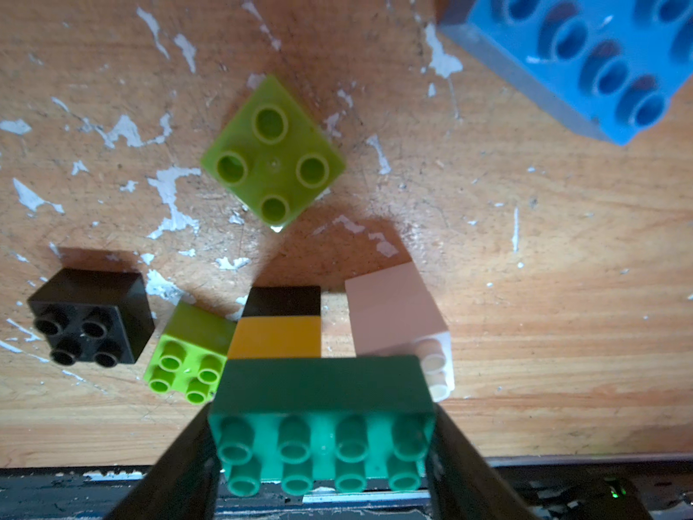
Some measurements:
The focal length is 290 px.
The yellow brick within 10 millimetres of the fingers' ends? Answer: Nope.
